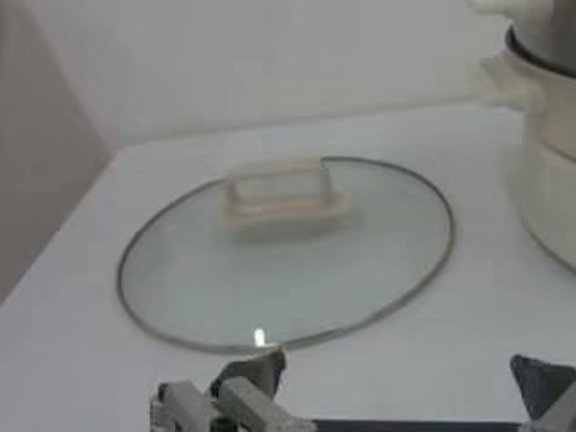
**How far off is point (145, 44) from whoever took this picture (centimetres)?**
Close to 71.0 centimetres.

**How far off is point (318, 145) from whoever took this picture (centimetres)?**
Close to 66.2 centimetres.

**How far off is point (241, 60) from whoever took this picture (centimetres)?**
Close to 70.8 centimetres.

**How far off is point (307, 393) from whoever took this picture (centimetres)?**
Close to 35.8 centimetres.

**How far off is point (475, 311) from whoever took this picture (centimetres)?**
Close to 38.5 centimetres.

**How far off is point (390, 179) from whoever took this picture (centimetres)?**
Close to 55.6 centimetres.

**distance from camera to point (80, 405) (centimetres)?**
Somewhere near 39.3 centimetres.

